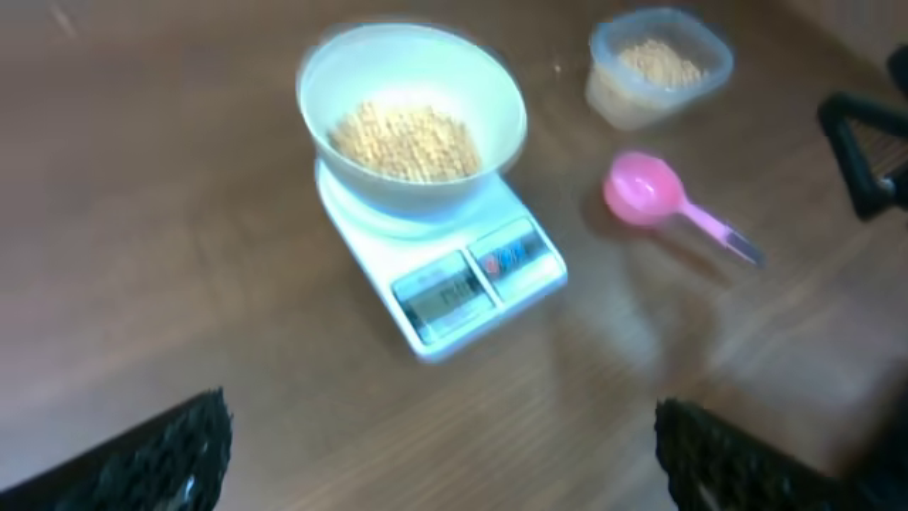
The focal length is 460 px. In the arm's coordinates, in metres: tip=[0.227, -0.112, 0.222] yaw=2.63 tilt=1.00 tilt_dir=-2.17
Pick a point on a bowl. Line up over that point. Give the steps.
Bowl: at (395, 64)
Where the gripper would land: (397, 495)
Gap right in the picture ≈ -0.030 m
Gap up in the picture ≈ 0.319 m
Picture right, in the arm's axes = (cos(yaw), sin(yaw)) = (cos(2.63), sin(2.63)) = (-0.872, 0.490)
Picture up, in the arm's axes = (-sin(yaw), cos(yaw)) = (-0.490, -0.872)
Move = gap right * picture right + gap up * picture up = -0.030 * (-0.872, 0.490) + 0.319 * (-0.490, -0.872) = (-0.130, -0.293) m
New position = tip + move = (0.227, -0.112) + (-0.130, -0.293) = (0.097, -0.405) m
Distance to move = sqrt((-0.130)^2 + (-0.293)^2) = 0.321 m
Lined up before moving (within 0.02 m)? 0.321 >= 0.02, so no
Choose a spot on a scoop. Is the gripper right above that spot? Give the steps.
Scoop: at (644, 193)
Where the gripper would land: (397, 495)
Gap right in the picture ≈ 0.225 m
Gap up in the picture ≈ 0.272 m
Picture right, in the arm's axes = (cos(yaw), sin(yaw)) = (cos(2.63), sin(2.63)) = (-0.872, 0.490)
Picture up, in the arm's axes = (-sin(yaw), cos(yaw)) = (-0.490, -0.872)
Move = gap right * picture right + gap up * picture up = 0.225 * (-0.872, 0.490) + 0.272 * (-0.490, -0.872) = (-0.329, -0.127) m
New position = tip + move = (0.227, -0.112) + (-0.329, -0.127) = (-0.102, -0.239) m
Distance to move = sqrt((-0.329)^2 + (-0.127)^2) = 0.353 m
Lined up (within 0.02 m)? 0.353 >= 0.02, so no
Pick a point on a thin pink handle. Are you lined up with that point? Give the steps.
Thin pink handle: at (707, 222)
Where the gripper would land: (397, 495)
Gap right in the picture ≈ 0.267 m
Gap up in the picture ≈ 0.229 m
Picture right, in the arm's axes = (cos(yaw), sin(yaw)) = (cos(2.63), sin(2.63)) = (-0.872, 0.490)
Picture up, in the arm's axes = (-sin(yaw), cos(yaw)) = (-0.490, -0.872)
Move = gap right * picture right + gap up * picture up = 0.267 * (-0.872, 0.490) + 0.229 * (-0.490, -0.872) = (-0.345, -0.069) m
New position = tip + move = (0.227, -0.112) + (-0.345, -0.069) = (-0.118, -0.181) m
Distance to move = sqrt((-0.345)^2 + (-0.069)^2) = 0.352 m
Lined up (within 0.02 m)? 0.352 >= 0.02, so no
